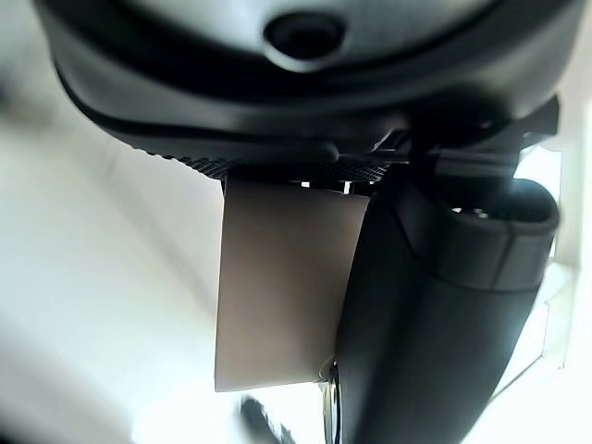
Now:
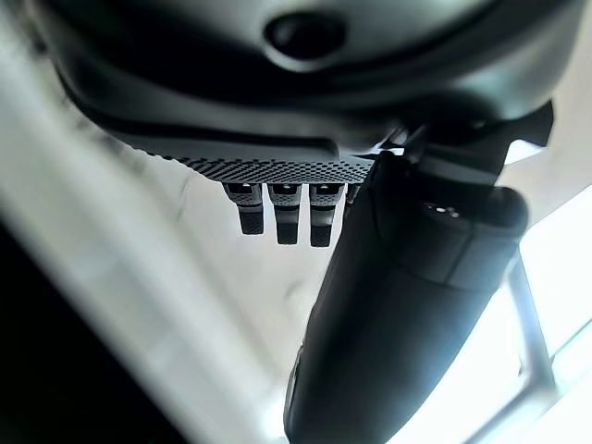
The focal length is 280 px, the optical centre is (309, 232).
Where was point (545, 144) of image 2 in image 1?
on the gripper
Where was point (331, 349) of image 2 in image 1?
on the gripper
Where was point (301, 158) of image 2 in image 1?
on the gripper
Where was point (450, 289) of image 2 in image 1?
on the gripper
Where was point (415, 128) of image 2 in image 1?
on the gripper
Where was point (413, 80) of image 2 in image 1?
on the gripper
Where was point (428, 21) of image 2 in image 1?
on the gripper
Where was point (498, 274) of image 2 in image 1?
on the gripper
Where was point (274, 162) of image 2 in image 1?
on the gripper
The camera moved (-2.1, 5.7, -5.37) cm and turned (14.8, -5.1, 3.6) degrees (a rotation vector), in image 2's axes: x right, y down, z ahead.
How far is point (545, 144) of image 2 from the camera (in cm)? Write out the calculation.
In image 1: it moves with the camera, so can't triangulate
Estimated depth ≈ 5.8 cm
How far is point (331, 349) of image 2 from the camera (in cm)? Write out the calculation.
In image 1: it moves with the camera, so can't triangulate
Estimated depth ≈ 8.1 cm
